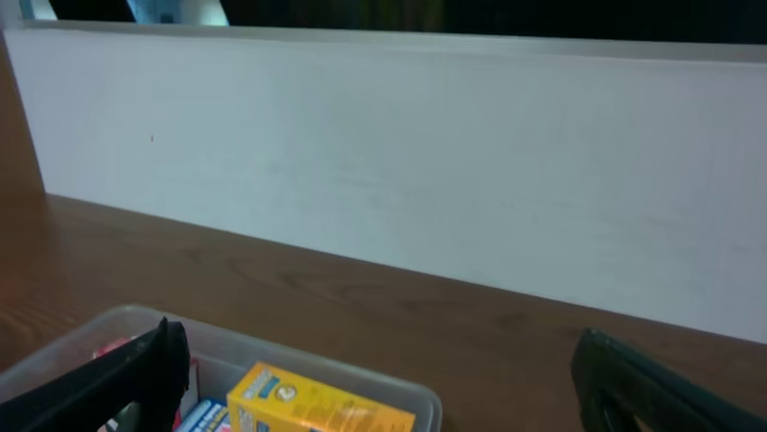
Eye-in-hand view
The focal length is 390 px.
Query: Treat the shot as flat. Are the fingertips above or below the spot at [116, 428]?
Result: above
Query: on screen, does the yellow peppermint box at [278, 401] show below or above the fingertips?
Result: below
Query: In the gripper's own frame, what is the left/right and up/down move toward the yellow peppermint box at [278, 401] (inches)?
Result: 3.0 in to the left, then 6.9 in down
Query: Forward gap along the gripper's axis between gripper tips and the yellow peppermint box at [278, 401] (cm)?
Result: 13.3 cm
